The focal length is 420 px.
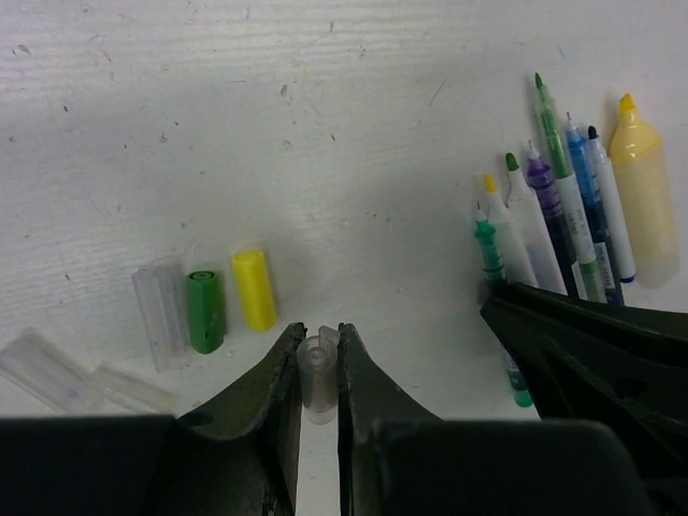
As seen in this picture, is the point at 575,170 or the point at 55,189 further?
the point at 575,170

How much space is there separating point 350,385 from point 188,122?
10.5 centimetres

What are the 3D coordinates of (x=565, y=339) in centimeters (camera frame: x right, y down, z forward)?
(8.0, 2.9, 15.4)

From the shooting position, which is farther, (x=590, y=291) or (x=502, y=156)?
(x=590, y=291)

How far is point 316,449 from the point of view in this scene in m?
0.21

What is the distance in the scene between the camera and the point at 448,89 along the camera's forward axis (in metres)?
0.16

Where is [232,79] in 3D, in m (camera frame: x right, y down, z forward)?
(-0.040, -0.061, 0.140)

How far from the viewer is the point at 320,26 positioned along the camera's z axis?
5.55 inches

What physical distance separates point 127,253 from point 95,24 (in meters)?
0.07

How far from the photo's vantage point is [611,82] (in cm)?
17.8

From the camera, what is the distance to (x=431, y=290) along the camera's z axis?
0.626 ft

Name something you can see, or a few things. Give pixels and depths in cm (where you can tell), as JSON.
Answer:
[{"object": "yellow cap", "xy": [254, 290], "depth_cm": 16.1}, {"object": "clear cap", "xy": [315, 372]}, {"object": "table", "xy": [323, 129], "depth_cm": 15.3}, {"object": "green cap", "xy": [206, 310], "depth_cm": 15.8}]

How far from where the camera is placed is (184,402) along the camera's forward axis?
17.8cm

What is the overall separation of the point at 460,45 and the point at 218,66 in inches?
3.47

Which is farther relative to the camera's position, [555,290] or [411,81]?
[555,290]

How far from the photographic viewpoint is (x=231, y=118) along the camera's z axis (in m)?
0.14

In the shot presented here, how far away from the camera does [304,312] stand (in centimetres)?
17.8

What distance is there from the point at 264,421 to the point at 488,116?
14.8 cm
